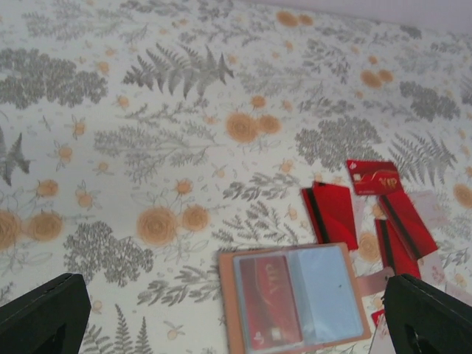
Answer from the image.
To line the gripper up with the red VIP card at pixel column 274, row 331, it needs to move 38 mm to the right.
Only counting the approach direction, the red VIP card at pixel column 274, row 331 is forward of the fingertip plane by 146 mm.
